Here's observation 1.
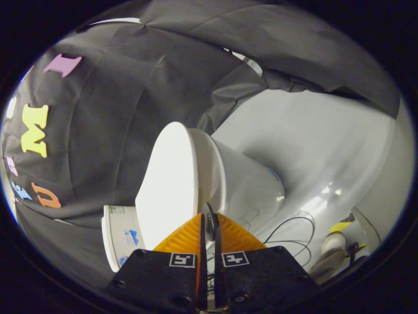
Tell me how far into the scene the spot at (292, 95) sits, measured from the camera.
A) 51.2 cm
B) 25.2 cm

A) 51.2 cm

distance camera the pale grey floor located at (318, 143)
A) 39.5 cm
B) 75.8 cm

A) 39.5 cm

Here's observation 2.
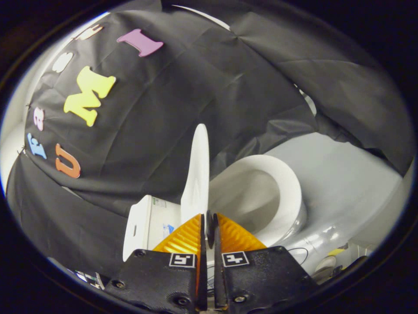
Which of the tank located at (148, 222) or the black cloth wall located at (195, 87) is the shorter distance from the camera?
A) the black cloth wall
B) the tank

B) the tank

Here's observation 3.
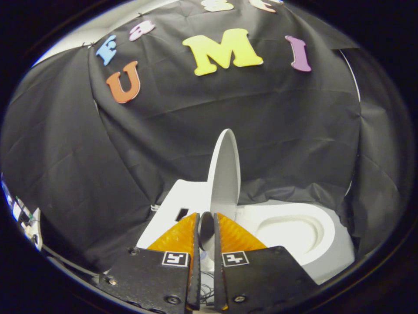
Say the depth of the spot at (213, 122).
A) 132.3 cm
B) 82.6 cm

B) 82.6 cm

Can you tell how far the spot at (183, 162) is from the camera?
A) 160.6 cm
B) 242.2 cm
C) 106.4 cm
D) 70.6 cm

C) 106.4 cm

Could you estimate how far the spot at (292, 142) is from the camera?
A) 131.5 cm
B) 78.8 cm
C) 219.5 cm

B) 78.8 cm

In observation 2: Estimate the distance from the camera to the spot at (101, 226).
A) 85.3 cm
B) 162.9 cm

A) 85.3 cm

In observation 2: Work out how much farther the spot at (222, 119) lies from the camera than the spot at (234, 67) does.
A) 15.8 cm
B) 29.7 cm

B) 29.7 cm

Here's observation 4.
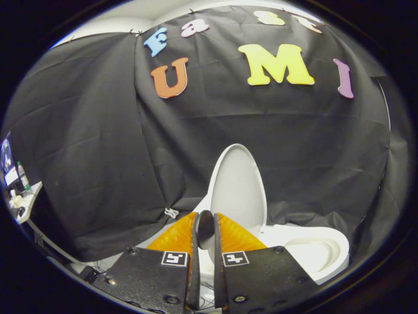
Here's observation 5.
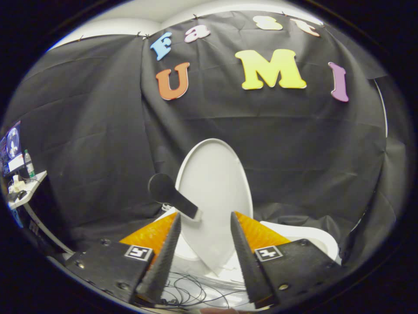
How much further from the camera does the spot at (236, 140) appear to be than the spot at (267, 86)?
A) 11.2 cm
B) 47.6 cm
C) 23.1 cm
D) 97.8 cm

C) 23.1 cm

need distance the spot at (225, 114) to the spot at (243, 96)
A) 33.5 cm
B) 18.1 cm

B) 18.1 cm

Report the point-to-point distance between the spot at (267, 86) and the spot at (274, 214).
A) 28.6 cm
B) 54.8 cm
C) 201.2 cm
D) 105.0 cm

D) 105.0 cm

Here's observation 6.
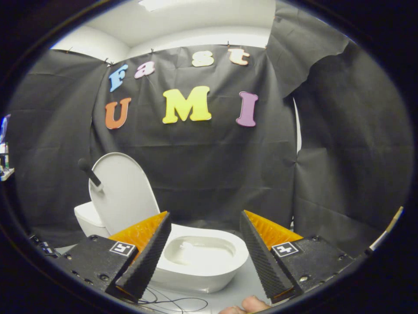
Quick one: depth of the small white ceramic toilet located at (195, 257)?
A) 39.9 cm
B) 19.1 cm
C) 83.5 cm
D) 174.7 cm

A) 39.9 cm

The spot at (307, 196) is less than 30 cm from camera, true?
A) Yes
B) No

B) No

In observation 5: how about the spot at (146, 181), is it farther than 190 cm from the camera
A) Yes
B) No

B) No

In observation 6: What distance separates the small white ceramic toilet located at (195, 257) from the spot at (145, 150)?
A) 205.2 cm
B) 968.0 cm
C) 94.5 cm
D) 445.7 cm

C) 94.5 cm

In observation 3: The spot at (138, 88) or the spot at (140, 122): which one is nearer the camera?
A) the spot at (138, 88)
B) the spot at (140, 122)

A) the spot at (138, 88)

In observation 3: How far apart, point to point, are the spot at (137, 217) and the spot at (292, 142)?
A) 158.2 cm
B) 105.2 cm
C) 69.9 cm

A) 158.2 cm

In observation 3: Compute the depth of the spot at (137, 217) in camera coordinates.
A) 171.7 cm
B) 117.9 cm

B) 117.9 cm

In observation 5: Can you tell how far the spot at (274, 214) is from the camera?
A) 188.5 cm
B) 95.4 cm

B) 95.4 cm

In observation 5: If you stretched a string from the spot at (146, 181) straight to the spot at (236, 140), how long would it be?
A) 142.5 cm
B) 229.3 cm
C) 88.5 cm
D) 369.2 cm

C) 88.5 cm

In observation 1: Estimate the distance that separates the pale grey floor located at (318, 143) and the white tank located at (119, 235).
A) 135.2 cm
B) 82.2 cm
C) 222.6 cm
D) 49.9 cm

B) 82.2 cm

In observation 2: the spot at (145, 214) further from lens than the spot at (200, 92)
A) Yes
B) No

B) No

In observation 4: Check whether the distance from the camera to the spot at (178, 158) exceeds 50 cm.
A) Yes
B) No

A) Yes

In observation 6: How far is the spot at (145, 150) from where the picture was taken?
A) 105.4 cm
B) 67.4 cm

A) 105.4 cm

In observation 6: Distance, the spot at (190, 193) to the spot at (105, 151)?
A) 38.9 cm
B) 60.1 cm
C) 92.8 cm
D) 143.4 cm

C) 92.8 cm

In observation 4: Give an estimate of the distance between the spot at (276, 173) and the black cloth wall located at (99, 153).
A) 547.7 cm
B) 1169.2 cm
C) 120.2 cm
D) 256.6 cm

C) 120.2 cm

